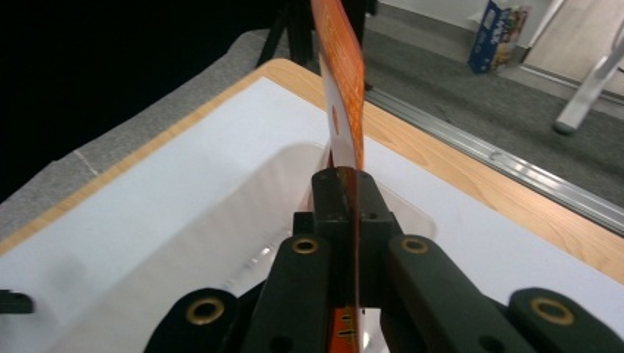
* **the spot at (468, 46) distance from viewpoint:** 1.51 m
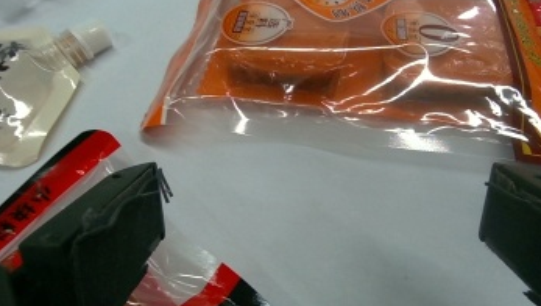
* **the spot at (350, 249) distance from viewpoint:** 0.13 m
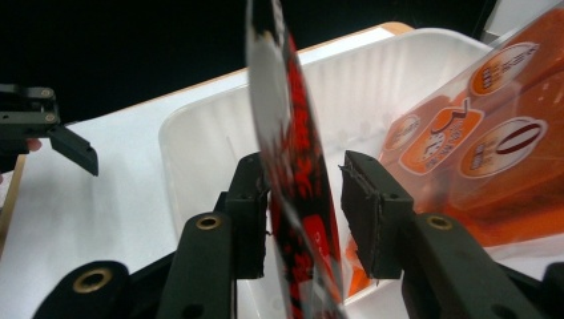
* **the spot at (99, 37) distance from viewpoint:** 0.74 m
